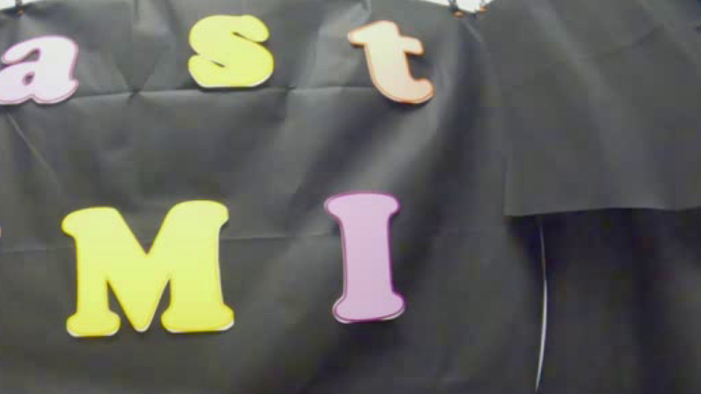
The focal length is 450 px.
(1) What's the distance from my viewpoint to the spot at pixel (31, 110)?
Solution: Looks like 808 millimeters.
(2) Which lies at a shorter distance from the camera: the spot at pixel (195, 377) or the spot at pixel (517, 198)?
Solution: That's the spot at pixel (195, 377).
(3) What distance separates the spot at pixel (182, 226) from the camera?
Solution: Roughly 861 millimeters from the viewpoint.
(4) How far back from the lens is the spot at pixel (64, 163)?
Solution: I'd estimate 806 millimeters.
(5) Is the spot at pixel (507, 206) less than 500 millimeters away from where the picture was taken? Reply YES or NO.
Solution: NO.
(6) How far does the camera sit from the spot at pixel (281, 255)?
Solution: That's 897 millimeters.
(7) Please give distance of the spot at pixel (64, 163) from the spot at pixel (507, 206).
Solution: Straight line: 1068 millimeters.
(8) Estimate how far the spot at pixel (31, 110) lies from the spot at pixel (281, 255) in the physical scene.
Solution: 692 millimeters
